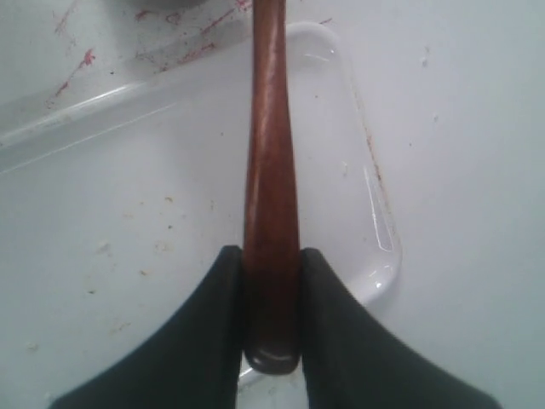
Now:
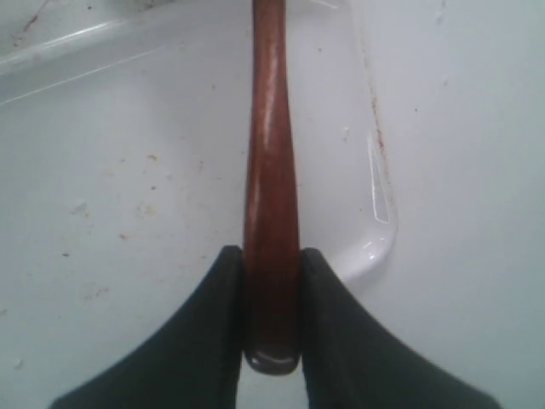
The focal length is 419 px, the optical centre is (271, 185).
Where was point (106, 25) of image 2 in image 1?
[126, 87]
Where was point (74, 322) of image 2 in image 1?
[100, 355]
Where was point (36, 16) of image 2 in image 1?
[66, 83]
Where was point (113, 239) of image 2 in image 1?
[134, 275]
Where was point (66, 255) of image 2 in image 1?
[92, 292]
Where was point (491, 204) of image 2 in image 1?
[493, 230]
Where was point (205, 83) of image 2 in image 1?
[214, 131]
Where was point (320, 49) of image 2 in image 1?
[316, 95]
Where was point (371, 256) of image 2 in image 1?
[378, 284]
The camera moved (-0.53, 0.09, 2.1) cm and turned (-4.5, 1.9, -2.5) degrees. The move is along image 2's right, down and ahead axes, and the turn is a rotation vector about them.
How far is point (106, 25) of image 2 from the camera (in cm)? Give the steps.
Match in image 1: (126, 87)
Lens distortion: small
Corrected for the turn = (126, 87) rotated by (4.5, -1.9, 2.5) degrees = (112, 43)
Parallax in y = 43 - 25 = 18 px
Pixels from centre = 43 - 185 = -142 px
Depth = (focal length × move down - pixels from centre × move ahead) / parallax = (419 × 0.09 - (-142) × 2.1) / 18 = (37.71 - (-298.2)) / 18 = 335.91 / 18 = 18.7 cm
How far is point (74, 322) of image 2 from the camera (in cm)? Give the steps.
Match in image 1: (100, 355)
Lens distortion: small
Corrected for the turn = (100, 355) rotated by (4.5, -1.9, 2.5) degrees = (82, 312)
Parallax in y = 312 - 322 = -10 px
Pixels from centre = 312 - 185 = 127 px
Depth = (focal length × move down - pixels from centre × move ahead) / parallax = (419 × 0.09 - 127 × 2.1) / (-10) = (37.71 - 266.7) / (-10) = -228.99 / (-10) = 22.9 cm
